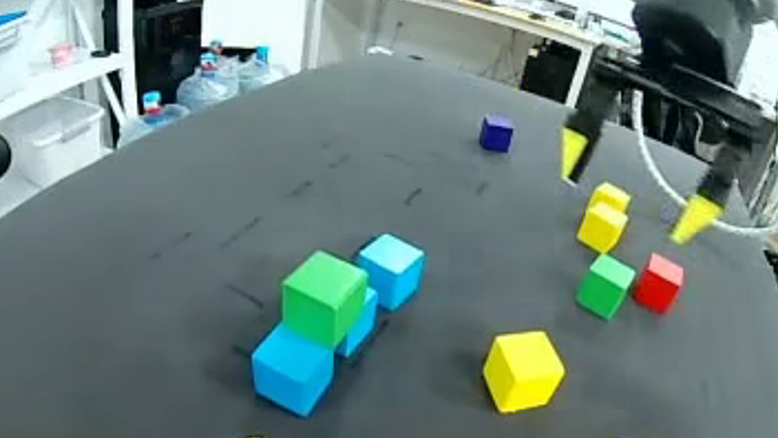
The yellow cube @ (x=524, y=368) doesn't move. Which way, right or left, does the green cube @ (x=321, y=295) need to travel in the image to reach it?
Right
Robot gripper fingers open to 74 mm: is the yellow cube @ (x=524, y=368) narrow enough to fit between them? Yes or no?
Yes
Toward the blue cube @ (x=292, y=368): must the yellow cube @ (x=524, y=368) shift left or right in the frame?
Left
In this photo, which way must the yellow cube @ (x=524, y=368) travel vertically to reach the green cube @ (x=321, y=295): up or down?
Up
